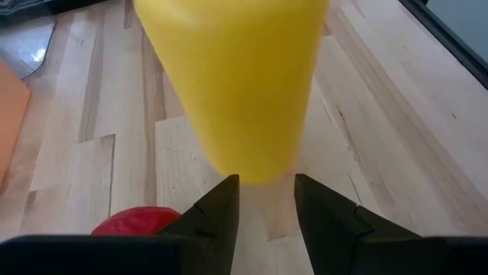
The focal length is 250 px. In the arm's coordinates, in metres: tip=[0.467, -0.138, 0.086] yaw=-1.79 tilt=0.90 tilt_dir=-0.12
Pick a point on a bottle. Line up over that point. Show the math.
Bottle: pixel (236, 46)
Where the gripper would land: (276, 228)
Offset right in the image ≈ -0.006 m
Offset up in the image ≈ 0.032 m
Image right, in the arm's axes = (cos(yaw), sin(yaw)) = (cos(-1.79), sin(-1.79)) = (-0.217, -0.976)
Image up, in the arm's axes = (-sin(yaw), cos(yaw)) = (0.976, -0.217)
Move = offset right × image right + offset up × image up = -0.006 × (-0.217, -0.976) + 0.032 × (0.976, -0.217) = (0.033, -0.001) m
New position = tip + move = (0.467, -0.138) + (0.033, -0.001) = (0.500, -0.139) m
Distance to move = √(0.033² + (-0.001)²) = 0.033 m
Lined up before the move (within 0.02 m)? 0.033 ≥ 0.02, so no
